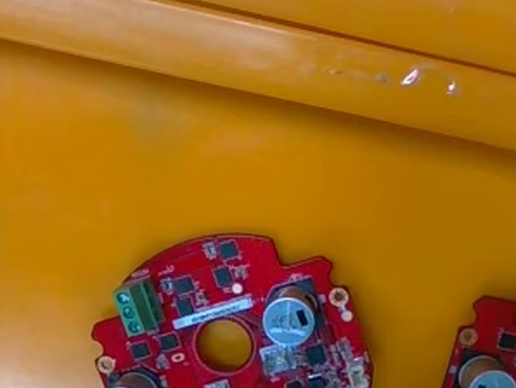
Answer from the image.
Width-wise, the green connector seen at (137,305) comes in at 0.5 inches.
From where the picture was taken, the metal cylinder seen at (483,387) is about 8.4 inches away.
Along the camera's viewing axis, the green connector seen at (137,305) is 8.5 inches out.
